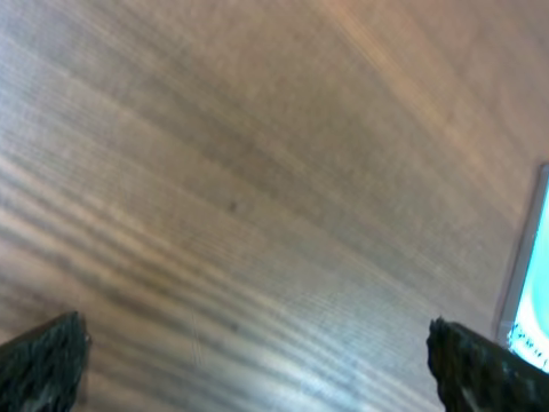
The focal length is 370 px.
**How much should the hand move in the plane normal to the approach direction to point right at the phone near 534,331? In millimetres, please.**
Shift 161 millimetres to the right and 90 millimetres down.

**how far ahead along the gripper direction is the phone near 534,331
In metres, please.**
0.093 metres ahead.

